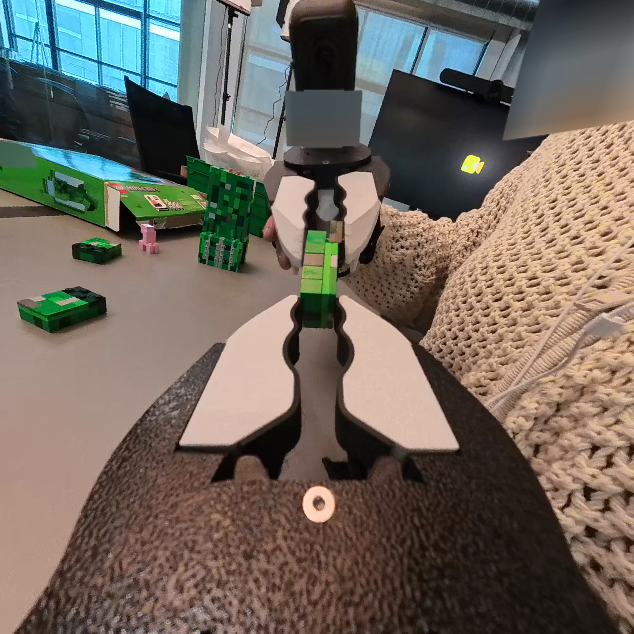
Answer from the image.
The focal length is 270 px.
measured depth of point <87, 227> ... 432 mm
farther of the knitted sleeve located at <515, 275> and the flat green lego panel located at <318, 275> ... the knitted sleeve
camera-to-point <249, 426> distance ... 67 mm
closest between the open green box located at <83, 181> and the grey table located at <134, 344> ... the grey table
